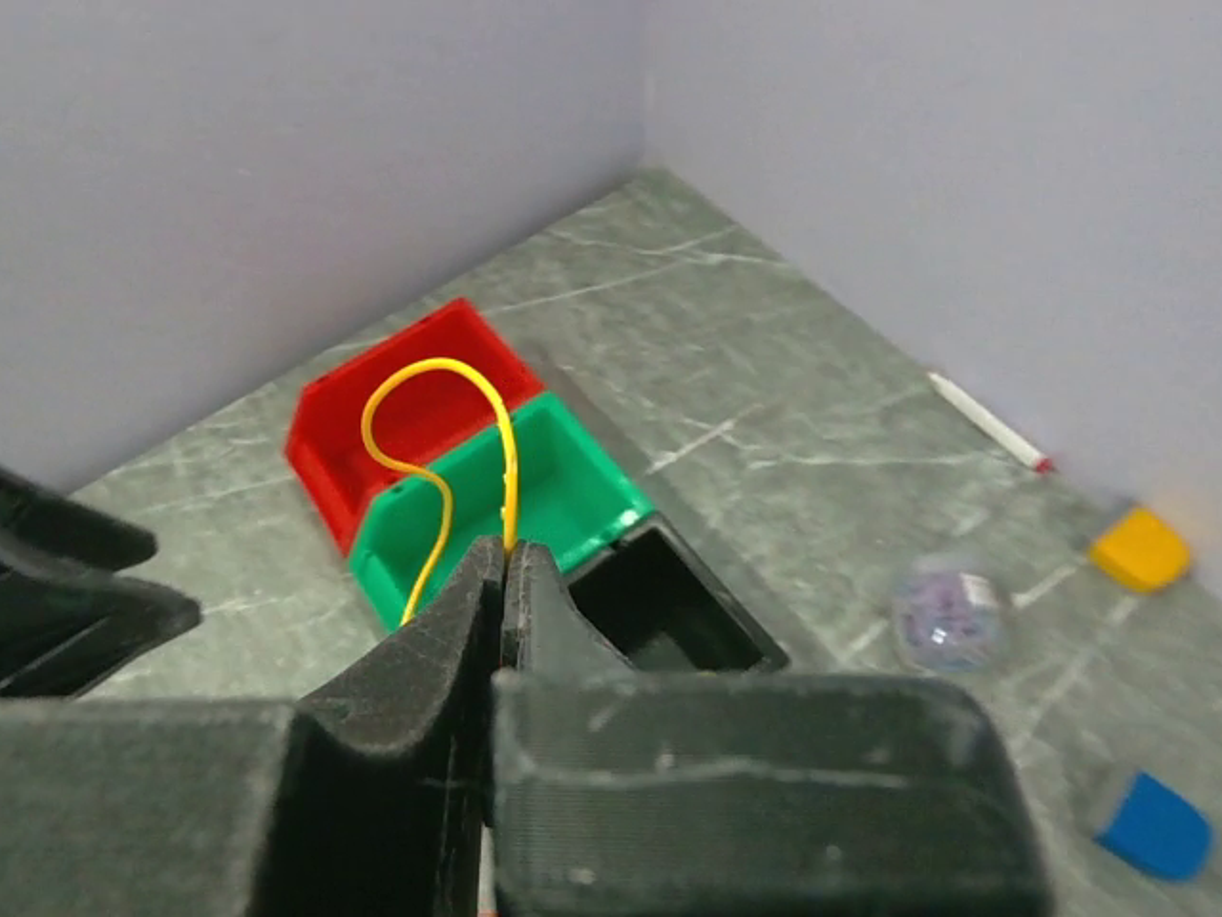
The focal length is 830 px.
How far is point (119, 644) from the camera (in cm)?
31.4
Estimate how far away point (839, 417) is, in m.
0.620
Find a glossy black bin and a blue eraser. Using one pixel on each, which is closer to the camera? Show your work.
Glossy black bin: at (653, 600), depth ≈ 55.0 cm
Blue eraser: at (1148, 826), depth ≈ 42.9 cm
Compare the depths: 42.9 < 55.0
Answer: blue eraser
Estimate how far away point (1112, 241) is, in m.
0.457
